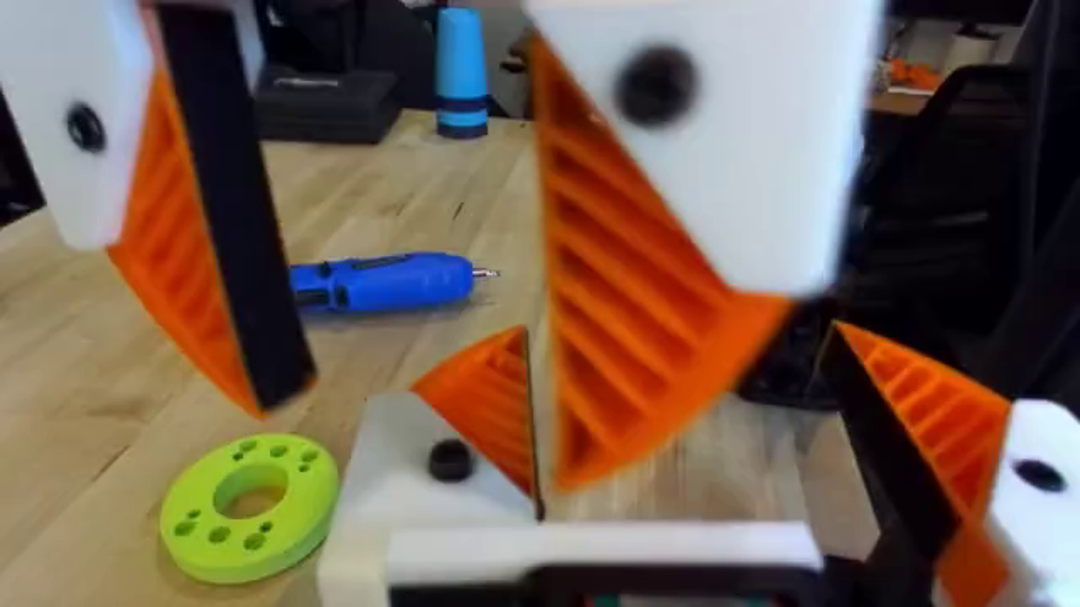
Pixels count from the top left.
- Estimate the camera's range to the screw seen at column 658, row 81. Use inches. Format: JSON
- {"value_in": 3.5}
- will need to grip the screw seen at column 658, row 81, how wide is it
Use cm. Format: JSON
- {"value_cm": 1.1}
